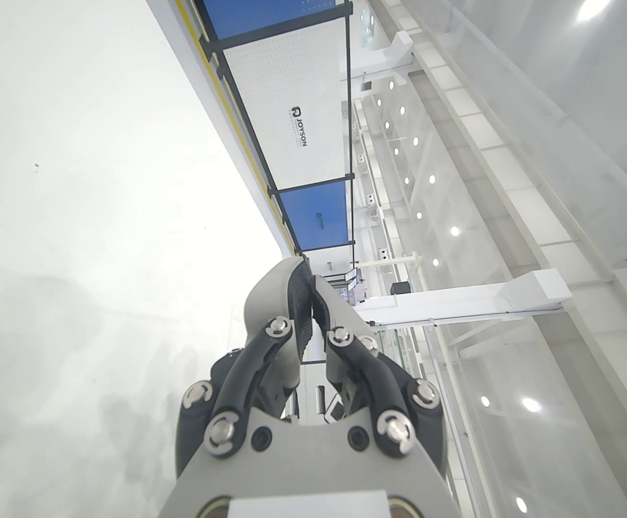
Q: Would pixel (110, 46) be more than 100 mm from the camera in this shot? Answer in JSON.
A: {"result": true}
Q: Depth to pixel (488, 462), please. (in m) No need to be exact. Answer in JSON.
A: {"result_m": 3.75}
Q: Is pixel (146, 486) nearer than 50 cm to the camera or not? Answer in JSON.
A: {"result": true}
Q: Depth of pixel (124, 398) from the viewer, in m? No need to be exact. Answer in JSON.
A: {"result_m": 0.19}
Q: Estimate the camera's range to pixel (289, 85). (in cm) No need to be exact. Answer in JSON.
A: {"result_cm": 186}
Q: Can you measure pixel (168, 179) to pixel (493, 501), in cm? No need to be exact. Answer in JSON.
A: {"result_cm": 616}
